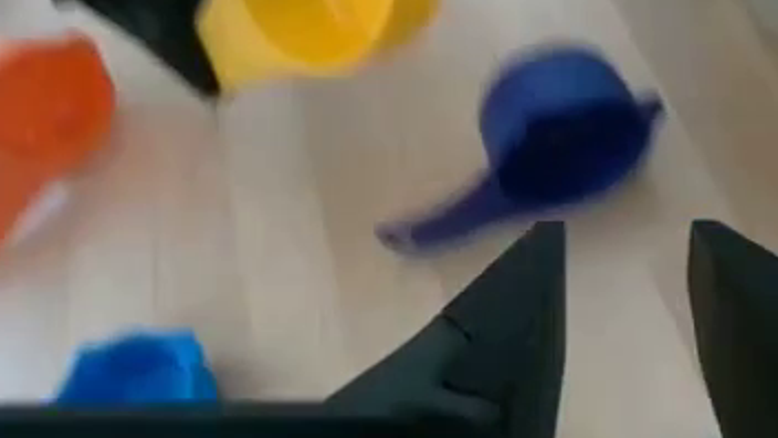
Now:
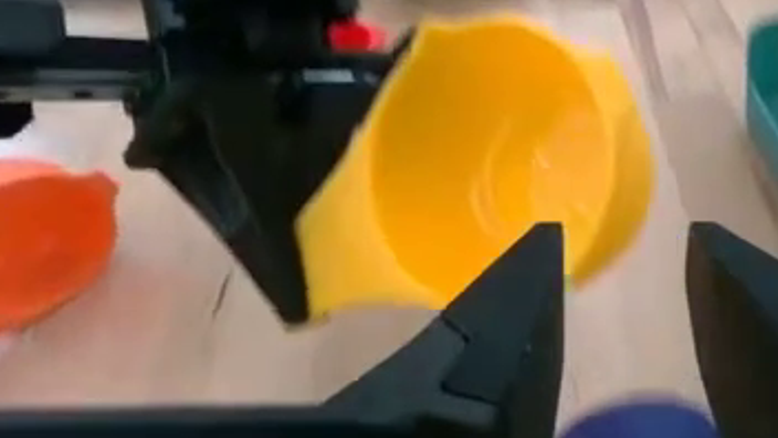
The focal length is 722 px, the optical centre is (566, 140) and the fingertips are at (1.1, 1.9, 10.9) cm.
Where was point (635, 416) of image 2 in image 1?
[541, 64]
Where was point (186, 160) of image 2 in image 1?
out of view
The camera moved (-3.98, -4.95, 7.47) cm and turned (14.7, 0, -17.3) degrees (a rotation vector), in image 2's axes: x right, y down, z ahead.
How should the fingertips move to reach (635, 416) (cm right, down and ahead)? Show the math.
In image 1: (541, 64)
Lens distortion: small
With the camera's turn undone = (541, 64) rotated by (-14.7, 0, 17.3) degrees = (537, 243)
Parallax in y = 243 - 416 = -173 px
Pixels from centre = 243 - 140 = 103 px
Depth = (focal length * move down - pixels from centre * move ahead) / parallax = (722 * (-4.95) - 103 * 7.47) / (-173) = (-3573.9 - 769.41) / (-173) = -4343.31 / (-173) = 25.1 cm
Right of the camera = (x - centre x) * depth / focal length = (635 - 566) * 25.1 / 722 = 2.4 cm
Down from the camera = (y - centre y) * depth / focal length = (416 - 140) * 25.1 / 722 = 9.6 cm
Offset = (right, down, depth) - fingertips = (2.4, 9.6, 25.1) - (1.1, 1.9, 10.9) = (1.3, 7.7, 14.2) cm
Between the fingers? no
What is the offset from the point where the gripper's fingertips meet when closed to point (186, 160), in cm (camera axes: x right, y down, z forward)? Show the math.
In image 1: out of view, so can't triangulate
Depth ≈ 22.6 cm
Right of the camera = (x - centre x) * depth / focal length = (186 - 566) * 22.6 / 722 = -11.9 cm
Down from the camera = (y - centre y) * depth / focal length = (160 - 140) * 22.6 / 722 = 0.6 cm
Offset = (right, down, depth) - fingertips = (-11.9, 0.6, 22.6) - (1.1, 1.9, 10.9) = (-13.0, -1.3, 11.7) cm
Between the fingers? no
